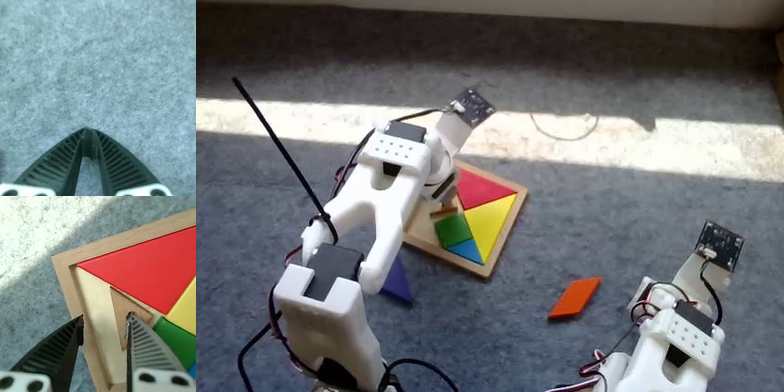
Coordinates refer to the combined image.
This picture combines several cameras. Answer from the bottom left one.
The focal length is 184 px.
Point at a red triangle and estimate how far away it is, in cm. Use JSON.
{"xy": [156, 273], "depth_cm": 11.0}
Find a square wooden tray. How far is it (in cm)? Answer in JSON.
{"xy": [63, 269], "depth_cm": 12.0}
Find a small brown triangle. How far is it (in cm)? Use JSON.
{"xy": [125, 310], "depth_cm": 12.4}
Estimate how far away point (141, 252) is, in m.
0.108
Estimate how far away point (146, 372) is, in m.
0.075
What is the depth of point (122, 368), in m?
0.141
